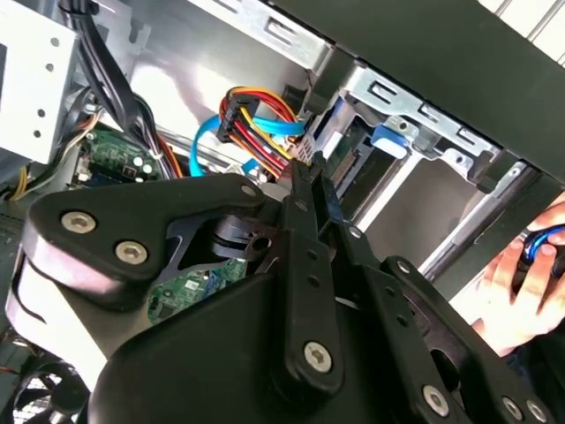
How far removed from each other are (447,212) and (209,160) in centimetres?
21.1

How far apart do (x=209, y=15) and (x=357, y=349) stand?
0.900 feet

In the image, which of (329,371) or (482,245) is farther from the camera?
(482,245)

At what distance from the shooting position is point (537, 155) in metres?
0.15

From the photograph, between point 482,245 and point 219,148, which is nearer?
point 482,245

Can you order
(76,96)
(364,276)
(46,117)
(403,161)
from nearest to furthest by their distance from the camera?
(364,276), (46,117), (403,161), (76,96)

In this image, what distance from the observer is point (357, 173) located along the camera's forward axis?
0.581 feet

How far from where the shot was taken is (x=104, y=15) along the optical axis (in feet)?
0.70

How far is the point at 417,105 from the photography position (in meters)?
0.14

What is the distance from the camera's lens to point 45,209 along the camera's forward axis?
68 millimetres

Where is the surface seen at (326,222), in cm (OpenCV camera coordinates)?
(1.7, 0.5, 13.2)

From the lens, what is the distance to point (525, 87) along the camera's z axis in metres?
0.14

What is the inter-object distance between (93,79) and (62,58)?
5.7 cm

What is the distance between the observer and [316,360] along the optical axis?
6.3 centimetres

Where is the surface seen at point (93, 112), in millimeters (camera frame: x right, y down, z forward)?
(-140, -72, 257)

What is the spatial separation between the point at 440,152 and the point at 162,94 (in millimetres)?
233

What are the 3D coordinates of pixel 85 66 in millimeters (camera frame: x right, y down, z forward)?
(-100, -73, 176)

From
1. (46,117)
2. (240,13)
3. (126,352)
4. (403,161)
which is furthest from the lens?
(403,161)

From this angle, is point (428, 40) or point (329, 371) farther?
point (428, 40)

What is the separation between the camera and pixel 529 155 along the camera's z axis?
154mm

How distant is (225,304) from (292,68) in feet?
0.85

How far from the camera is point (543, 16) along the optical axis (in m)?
0.28

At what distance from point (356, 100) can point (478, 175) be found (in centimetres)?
7.0
